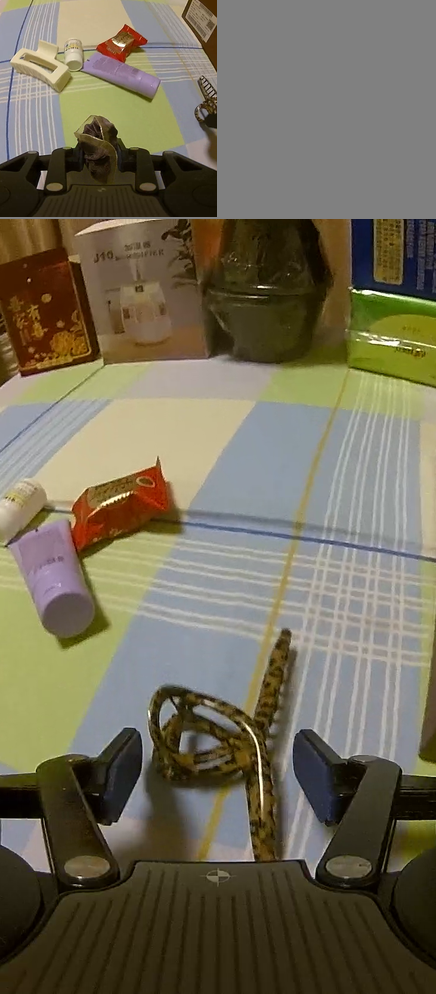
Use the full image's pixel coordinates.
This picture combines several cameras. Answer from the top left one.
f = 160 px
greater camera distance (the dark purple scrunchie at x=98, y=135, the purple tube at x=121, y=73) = purple tube
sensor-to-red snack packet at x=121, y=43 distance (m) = 0.223
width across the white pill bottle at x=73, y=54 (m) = 0.026
